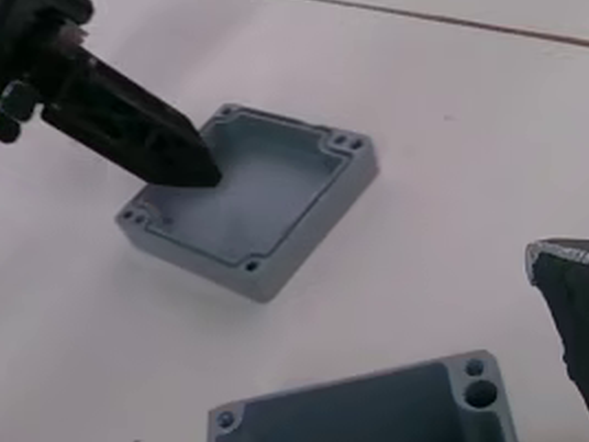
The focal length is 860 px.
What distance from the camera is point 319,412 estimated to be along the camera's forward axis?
8.35 inches

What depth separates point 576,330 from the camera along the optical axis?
0.096 meters

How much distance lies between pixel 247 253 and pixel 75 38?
10.1cm

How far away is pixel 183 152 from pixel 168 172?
10mm

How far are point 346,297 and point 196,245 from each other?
5.7cm

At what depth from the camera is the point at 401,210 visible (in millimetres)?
304

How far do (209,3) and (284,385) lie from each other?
24.6 centimetres

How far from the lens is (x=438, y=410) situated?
8.24 inches

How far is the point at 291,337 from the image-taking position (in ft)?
0.895

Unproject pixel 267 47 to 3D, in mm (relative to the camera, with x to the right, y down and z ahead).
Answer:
(-13, -79, 396)

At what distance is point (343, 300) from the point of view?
28.1 centimetres

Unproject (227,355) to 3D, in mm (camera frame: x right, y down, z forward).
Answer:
(-22, 43, 272)

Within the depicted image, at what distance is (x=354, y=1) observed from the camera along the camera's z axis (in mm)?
411

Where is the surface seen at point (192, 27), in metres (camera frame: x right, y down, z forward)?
(-0.051, -0.095, 0.425)

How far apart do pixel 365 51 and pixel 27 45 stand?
0.484 feet

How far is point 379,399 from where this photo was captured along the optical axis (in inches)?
8.22

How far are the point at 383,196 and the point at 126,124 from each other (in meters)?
0.099

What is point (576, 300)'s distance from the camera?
0.314 ft
